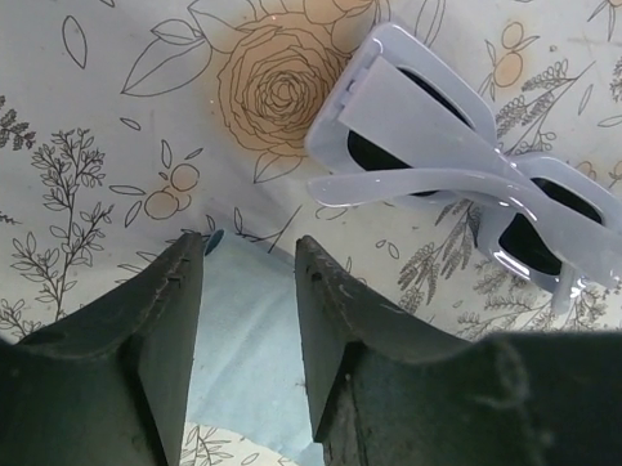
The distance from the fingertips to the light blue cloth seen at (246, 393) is 6.5cm.
